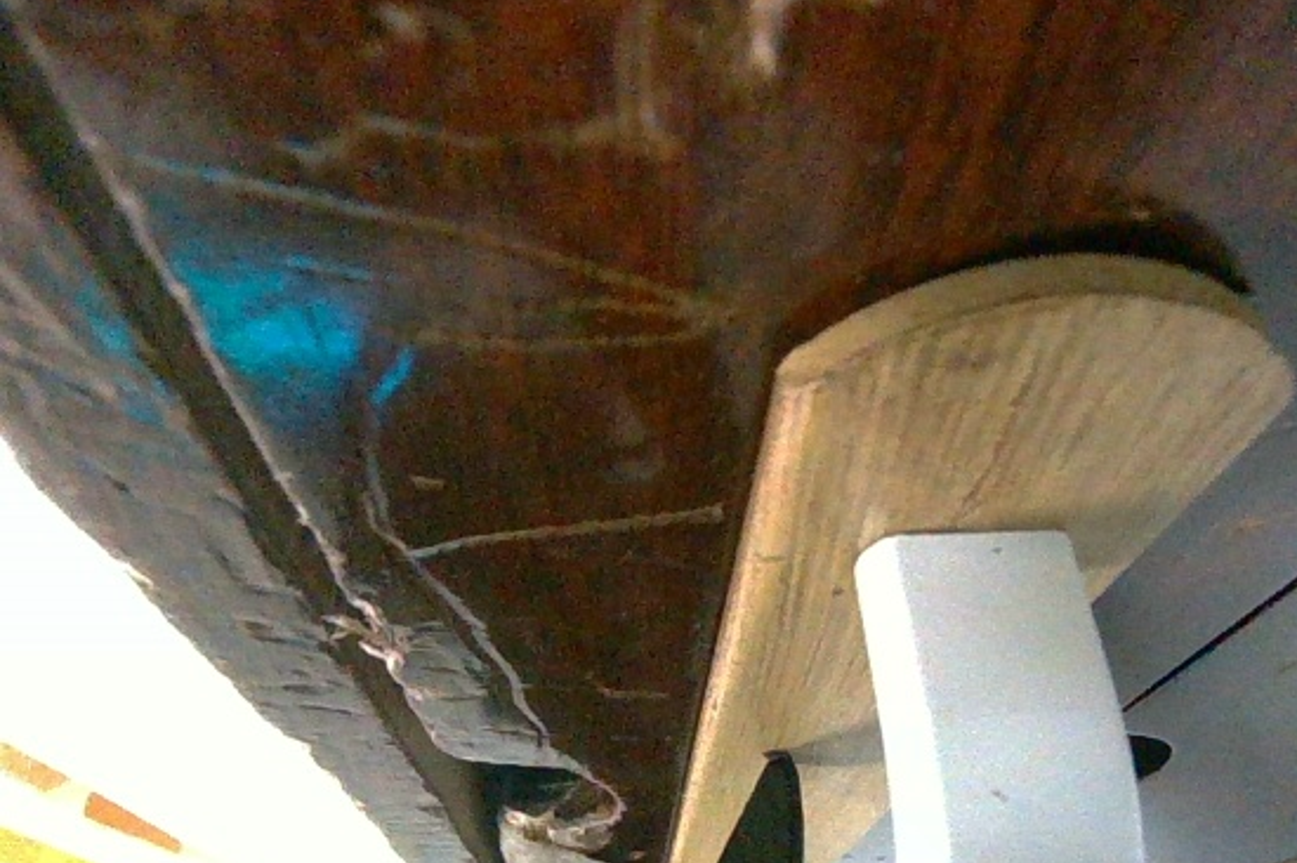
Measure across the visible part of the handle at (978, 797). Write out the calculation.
Real span ~ 1.5 cm
Edges: (890, 791), (1139, 809)
Apparent span = sqrt((1139 - 890)**2 + (809 - 791)**2) = 250 px
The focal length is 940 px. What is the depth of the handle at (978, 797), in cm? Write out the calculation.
Distance = focal length * real span / apparent span = 940 * 1.5 / 250 = 5.6 cm
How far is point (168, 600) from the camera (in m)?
0.073
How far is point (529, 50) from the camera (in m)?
0.036
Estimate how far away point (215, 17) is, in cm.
3.4
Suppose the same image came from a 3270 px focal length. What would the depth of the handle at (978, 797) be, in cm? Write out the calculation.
Distance = focal length * real span / apparent span = 3270 * 1.5 / 250 = 19.6 cm
